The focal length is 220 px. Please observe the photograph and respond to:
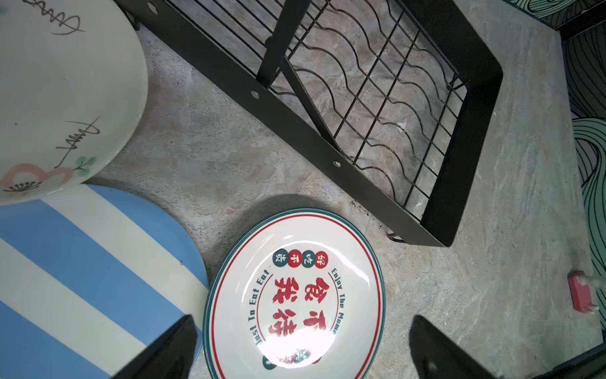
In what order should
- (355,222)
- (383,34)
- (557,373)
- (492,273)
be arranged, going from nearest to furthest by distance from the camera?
(355,222) → (383,34) → (492,273) → (557,373)

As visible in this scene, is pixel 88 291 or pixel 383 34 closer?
pixel 88 291

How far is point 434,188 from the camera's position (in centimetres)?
31.0

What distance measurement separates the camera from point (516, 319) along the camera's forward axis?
0.384 meters

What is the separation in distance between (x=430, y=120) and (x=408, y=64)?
82mm

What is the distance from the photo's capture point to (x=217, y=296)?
198 mm

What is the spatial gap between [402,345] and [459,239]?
7.05 inches

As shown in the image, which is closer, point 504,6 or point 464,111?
point 464,111

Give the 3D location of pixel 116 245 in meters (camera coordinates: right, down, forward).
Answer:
(-0.163, 0.046, 0.193)

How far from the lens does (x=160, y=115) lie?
0.221 metres

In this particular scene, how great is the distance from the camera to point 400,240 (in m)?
0.298

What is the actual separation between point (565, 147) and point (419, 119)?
473mm

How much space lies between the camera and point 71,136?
7.37 inches

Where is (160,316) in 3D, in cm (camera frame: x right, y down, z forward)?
(-12.7, 10.6, 19.5)

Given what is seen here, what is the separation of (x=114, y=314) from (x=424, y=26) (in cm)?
49.7

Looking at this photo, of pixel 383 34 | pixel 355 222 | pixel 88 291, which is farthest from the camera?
pixel 383 34

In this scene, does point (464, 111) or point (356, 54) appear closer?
point (356, 54)

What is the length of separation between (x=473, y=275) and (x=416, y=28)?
37.2 cm

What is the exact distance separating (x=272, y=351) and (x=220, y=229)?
0.131 m

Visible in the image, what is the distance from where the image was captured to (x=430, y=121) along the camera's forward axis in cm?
33.8

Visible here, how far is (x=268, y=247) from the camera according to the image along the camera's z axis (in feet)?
0.761

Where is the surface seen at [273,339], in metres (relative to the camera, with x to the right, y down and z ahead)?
(-0.031, 0.147, 0.229)

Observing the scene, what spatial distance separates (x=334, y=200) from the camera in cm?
27.9
